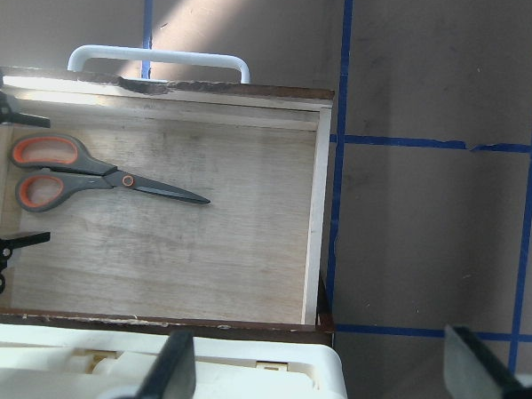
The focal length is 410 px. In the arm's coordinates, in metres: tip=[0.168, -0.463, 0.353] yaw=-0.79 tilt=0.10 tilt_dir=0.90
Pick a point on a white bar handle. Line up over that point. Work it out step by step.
White bar handle: at (83, 52)
Going straight down, the gripper lands at: (305, 250)
Offset right in the picture ≈ -0.193 m
Offset up in the picture ≈ 0.182 m
Picture right, in the arm's axes = (cos(yaw), sin(yaw)) = (cos(-0.79), sin(-0.79)) = (0.704, -0.710)
Picture up, in the arm's axes = (-sin(yaw), cos(yaw)) = (0.710, 0.704)
Move = offset right × picture right + offset up × picture up = -0.193 × (0.704, -0.710) + 0.182 × (0.710, 0.704) = (-0.007, 0.265) m
New position = tip + move = (0.168, -0.463) + (-0.007, 0.265) = (0.161, -0.198) m
Distance to move = √((-0.007)² + 0.265²) = 0.265 m
Lined up to begin with (within 0.02 m)? 0.265 ≥ 0.02, so no
